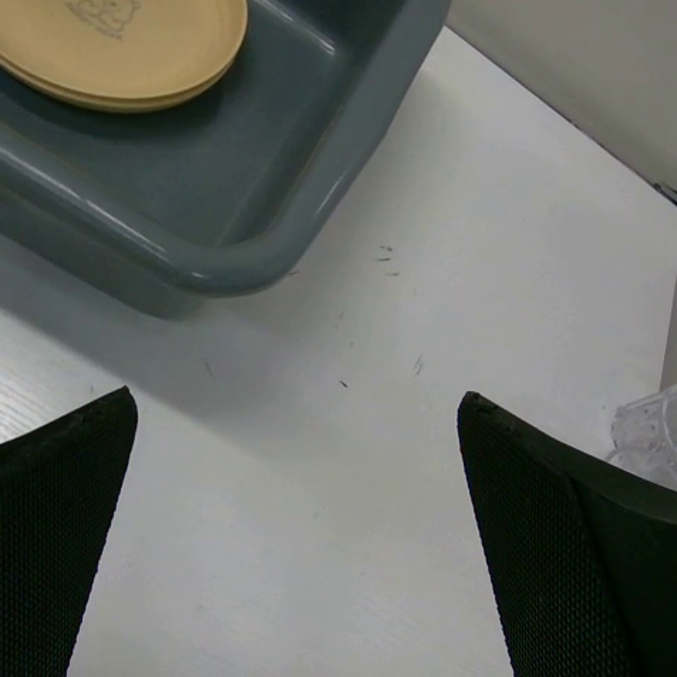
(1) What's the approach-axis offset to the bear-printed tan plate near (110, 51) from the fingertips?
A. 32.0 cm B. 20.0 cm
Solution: A.
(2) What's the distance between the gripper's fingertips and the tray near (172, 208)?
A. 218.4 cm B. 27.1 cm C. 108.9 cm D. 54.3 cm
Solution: B.
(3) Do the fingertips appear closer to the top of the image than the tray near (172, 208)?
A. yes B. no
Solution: B.
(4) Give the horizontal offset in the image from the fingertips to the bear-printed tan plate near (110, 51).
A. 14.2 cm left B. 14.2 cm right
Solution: A.
